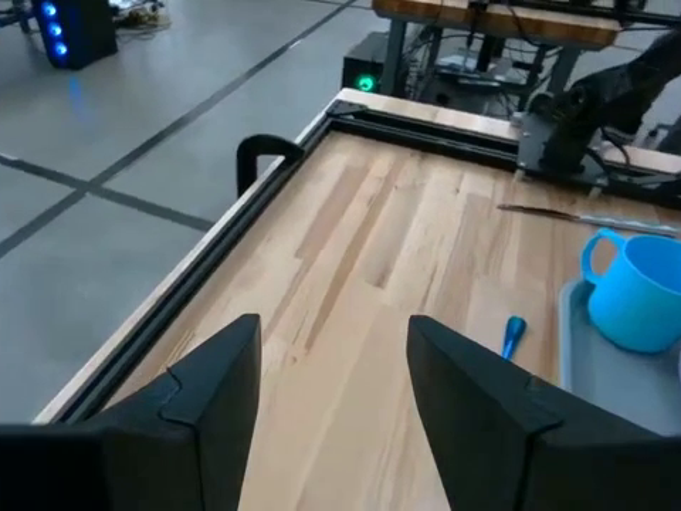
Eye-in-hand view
I need to know: is the spot at pixel <386, 268> over 50in from the camera?
Answer:
no
I need to know: is the spot at pixel <554, 276> over 10in from the camera?
Answer:
yes
I need to know: is the spot at pixel <402, 71> over 97in from the camera?
Answer:
no
I need to know: is the spot at pixel <295, 307> over 10in from the camera?
Answer:
yes
I need to know: is the spot at pixel <2, 92> over 240in from the camera?
Answer:
no
I need to know: is the spot at pixel <193, 230> over 29in from the camera?
Answer:
yes
